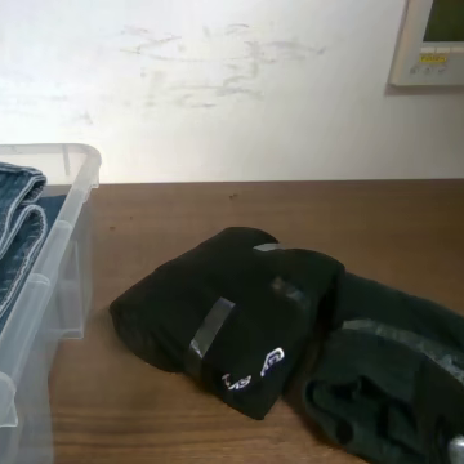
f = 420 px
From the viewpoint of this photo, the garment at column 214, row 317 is 297 mm away.
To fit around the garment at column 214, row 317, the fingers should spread 130 mm.
